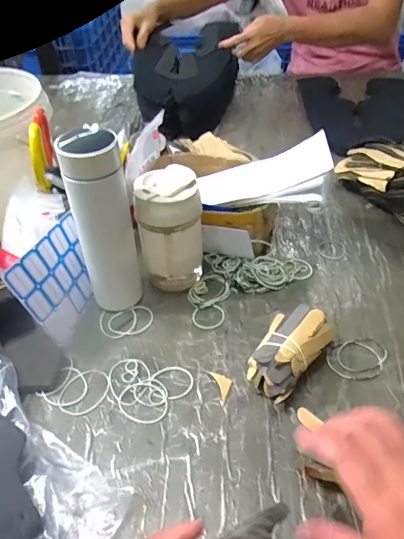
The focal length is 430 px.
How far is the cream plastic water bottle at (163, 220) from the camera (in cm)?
55.2
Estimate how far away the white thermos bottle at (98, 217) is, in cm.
50.3
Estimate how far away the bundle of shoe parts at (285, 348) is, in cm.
48.2
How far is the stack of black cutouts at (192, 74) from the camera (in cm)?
93.6
